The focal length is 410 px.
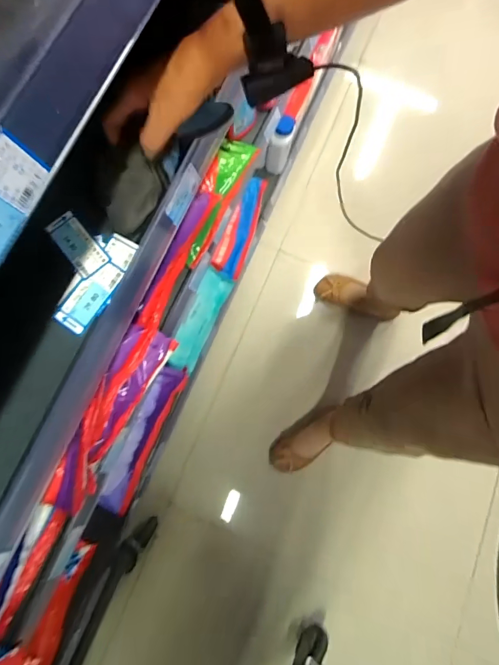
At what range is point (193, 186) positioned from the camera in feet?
1.595

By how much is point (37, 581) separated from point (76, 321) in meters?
0.535

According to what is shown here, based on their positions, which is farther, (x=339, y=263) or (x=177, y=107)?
(x=339, y=263)

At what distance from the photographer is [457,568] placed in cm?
132.0

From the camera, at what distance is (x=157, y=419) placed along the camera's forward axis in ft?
3.277

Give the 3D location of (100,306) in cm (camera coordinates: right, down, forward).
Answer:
(-16.5, -3.2, 43.6)

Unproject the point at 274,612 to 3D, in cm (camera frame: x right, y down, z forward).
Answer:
(5.9, 72.4, 121.9)

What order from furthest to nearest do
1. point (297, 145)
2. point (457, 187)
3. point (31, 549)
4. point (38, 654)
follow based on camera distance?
1. point (297, 145)
2. point (38, 654)
3. point (31, 549)
4. point (457, 187)

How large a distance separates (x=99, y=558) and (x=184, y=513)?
28.6 cm

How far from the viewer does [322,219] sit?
1255 millimetres

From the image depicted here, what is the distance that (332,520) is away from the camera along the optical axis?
1348 mm

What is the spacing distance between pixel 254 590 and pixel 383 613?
355 millimetres

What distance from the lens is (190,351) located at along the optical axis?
3.438 ft

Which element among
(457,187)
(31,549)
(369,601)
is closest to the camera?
(457,187)

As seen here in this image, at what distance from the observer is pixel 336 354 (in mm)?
1288

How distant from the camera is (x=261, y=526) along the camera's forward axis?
1.314 metres

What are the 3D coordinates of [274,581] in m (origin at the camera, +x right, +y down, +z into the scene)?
(0.060, 0.670, 1.255)

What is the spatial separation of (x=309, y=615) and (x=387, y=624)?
0.226 meters

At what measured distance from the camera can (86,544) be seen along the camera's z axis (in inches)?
37.69

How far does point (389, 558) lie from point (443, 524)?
0.196 meters

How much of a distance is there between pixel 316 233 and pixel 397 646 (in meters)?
1.133

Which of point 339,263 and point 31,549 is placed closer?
point 31,549

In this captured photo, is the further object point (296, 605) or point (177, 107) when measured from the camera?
point (296, 605)
